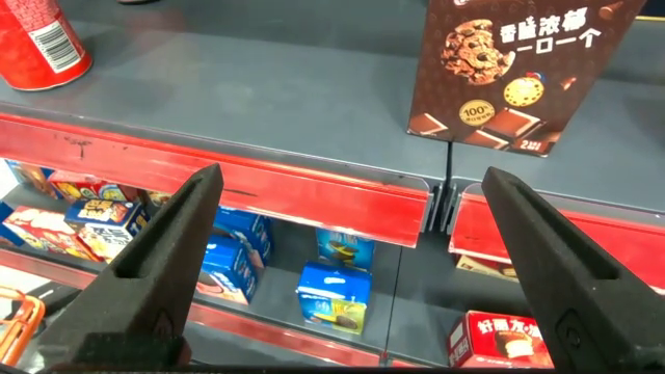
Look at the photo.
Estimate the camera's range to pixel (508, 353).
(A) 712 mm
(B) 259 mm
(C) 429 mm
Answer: (C)
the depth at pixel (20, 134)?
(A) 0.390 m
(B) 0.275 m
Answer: (B)
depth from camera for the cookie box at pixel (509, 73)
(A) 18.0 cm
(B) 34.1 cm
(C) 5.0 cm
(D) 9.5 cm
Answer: (A)
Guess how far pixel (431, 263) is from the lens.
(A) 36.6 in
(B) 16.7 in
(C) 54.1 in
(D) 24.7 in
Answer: (D)
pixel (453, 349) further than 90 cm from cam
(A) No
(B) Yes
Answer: (A)
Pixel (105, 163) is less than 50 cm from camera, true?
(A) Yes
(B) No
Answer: (A)
